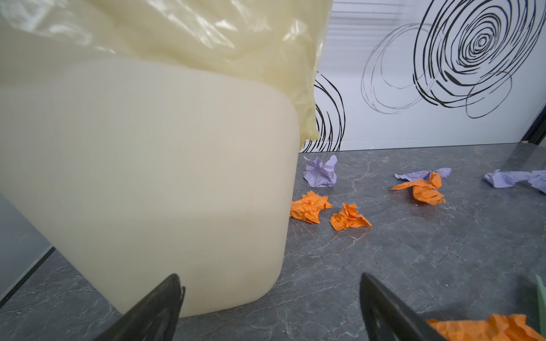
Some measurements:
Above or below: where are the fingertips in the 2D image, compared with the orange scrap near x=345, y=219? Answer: below
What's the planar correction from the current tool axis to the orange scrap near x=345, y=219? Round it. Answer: 12 cm right and 11 cm down
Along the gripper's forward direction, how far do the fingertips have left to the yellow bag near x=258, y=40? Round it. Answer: 3 cm
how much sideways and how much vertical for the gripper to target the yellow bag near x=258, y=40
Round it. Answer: 0 cm left and 10 cm up
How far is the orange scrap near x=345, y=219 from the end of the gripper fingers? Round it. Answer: 24 cm
